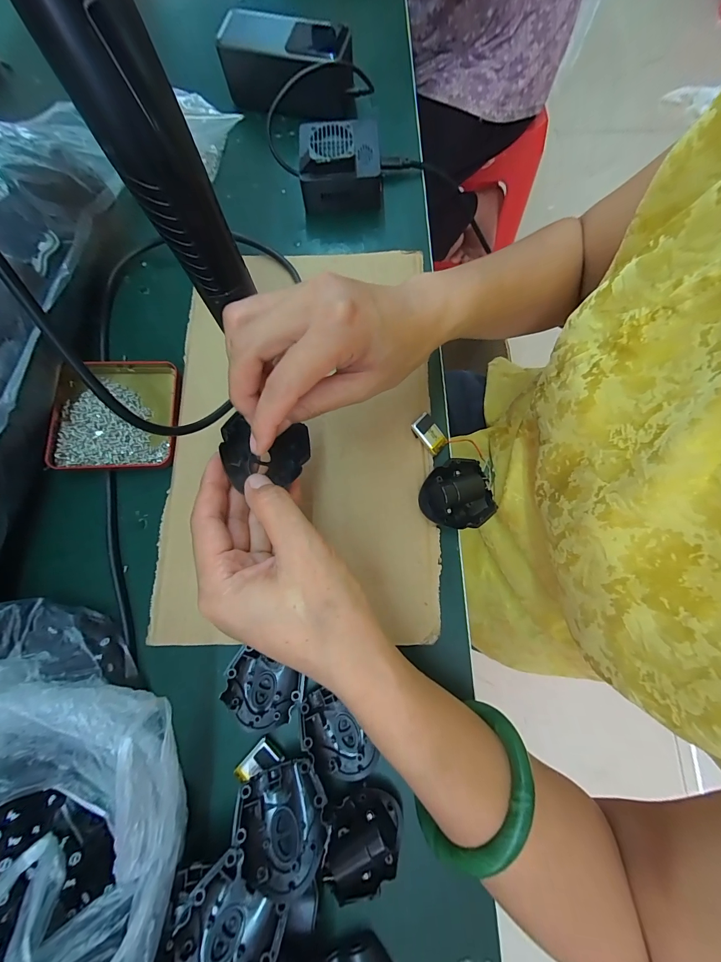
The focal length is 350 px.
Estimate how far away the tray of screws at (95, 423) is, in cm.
30.4
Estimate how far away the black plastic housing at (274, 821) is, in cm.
22.0
